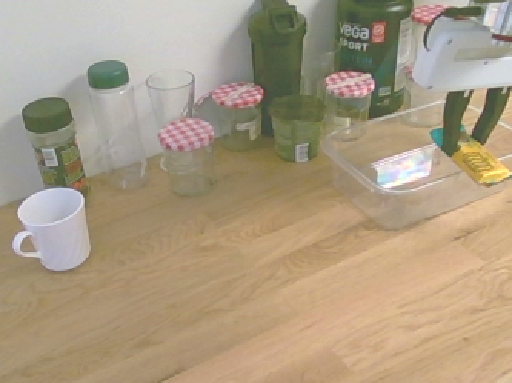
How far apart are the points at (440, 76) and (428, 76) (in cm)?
1.6
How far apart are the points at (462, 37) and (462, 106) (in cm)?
9.8
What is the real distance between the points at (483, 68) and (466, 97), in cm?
4.1
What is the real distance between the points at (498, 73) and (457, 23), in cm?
9.0
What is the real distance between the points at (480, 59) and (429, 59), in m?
0.066
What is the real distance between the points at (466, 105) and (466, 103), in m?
0.002
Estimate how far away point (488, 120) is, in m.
0.774
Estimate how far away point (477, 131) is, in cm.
79.6
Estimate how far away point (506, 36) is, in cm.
68.4
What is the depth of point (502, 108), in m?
0.768
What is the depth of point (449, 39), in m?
0.673
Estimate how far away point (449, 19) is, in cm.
67.6
